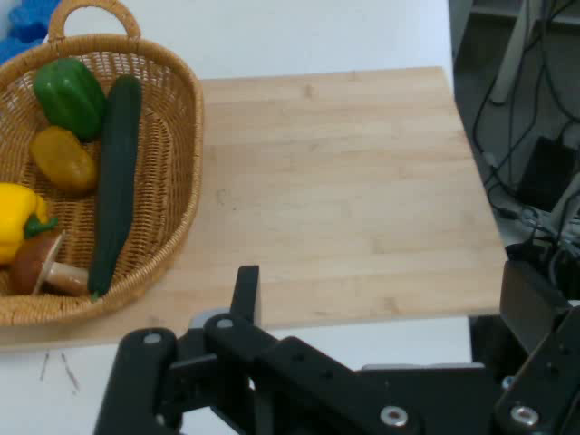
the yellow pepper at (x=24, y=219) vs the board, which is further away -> the board
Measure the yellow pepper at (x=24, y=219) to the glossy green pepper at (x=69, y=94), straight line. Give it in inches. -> ~6.2 inches
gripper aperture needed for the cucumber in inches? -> ~1.4 inches
